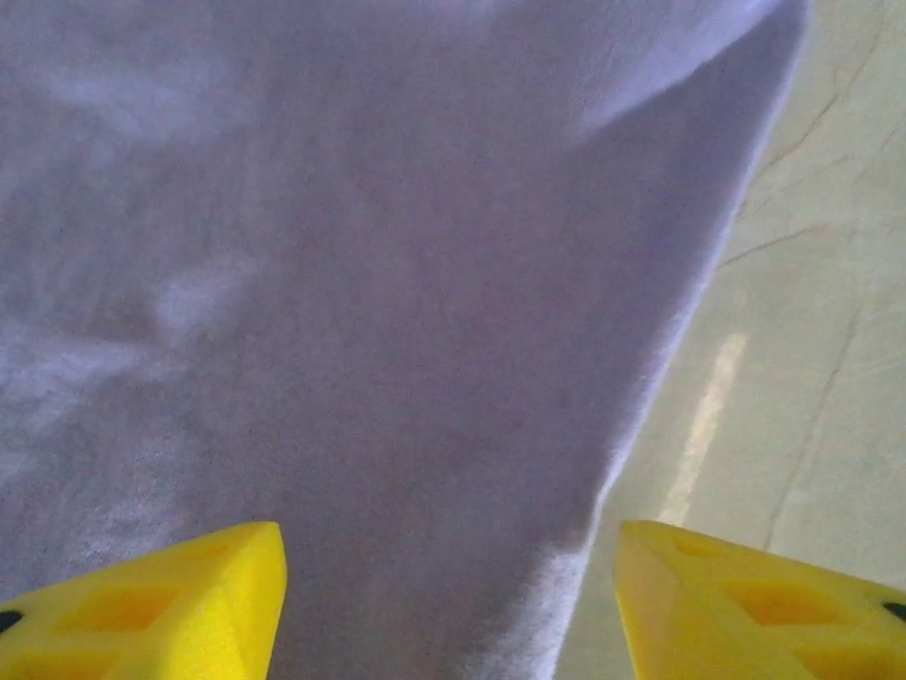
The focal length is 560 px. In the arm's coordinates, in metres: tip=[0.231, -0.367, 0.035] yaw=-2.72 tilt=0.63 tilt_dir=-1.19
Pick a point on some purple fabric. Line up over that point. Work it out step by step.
Purple fabric: pixel (357, 265)
Where the gripper would land: (447, 537)
Offset right in the image ≈ -0.018 m
Offset up in the image ≈ 0.054 m
Image right, in the arm's axes = (cos(yaw), sin(yaw)) = (cos(-2.72), sin(-2.72)) = (-0.912, -0.409)
Image up, in the arm's axes = (-sin(yaw), cos(yaw)) = (0.409, -0.912)
Move = offset right · image right + offset up · image up = -0.018 · (-0.912, -0.409) + 0.054 · (0.409, -0.912) = (0.039, -0.042) m
Target = tip + move = (0.231, -0.367) + (0.039, -0.042) = (0.270, -0.409) m
Distance to move = √(0.039² + (-0.042)²) = 0.057 m
Already lined up (within 0.02 m)? 0.057 ≥ 0.02, so no
